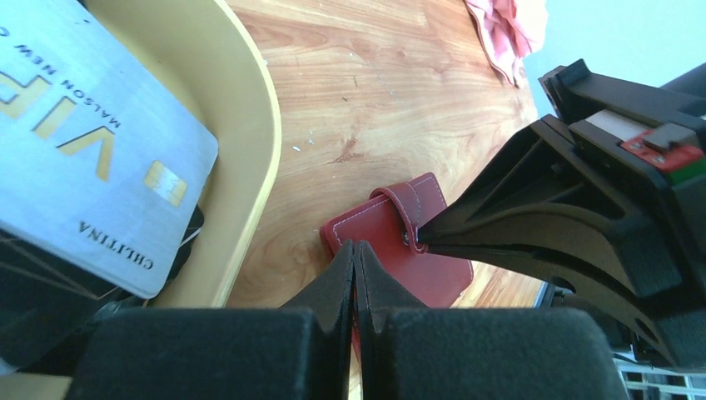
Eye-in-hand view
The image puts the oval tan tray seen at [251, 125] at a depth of 104 mm.
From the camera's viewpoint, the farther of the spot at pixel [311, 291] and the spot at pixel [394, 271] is the spot at pixel [394, 271].
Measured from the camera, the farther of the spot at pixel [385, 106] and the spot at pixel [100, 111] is the spot at pixel [385, 106].
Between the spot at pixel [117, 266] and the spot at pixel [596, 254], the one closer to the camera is the spot at pixel [117, 266].
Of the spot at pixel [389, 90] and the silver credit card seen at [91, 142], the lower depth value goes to the silver credit card seen at [91, 142].
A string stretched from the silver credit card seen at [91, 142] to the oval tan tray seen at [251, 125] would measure 40 mm.
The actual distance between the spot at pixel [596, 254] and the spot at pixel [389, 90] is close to 170 mm.
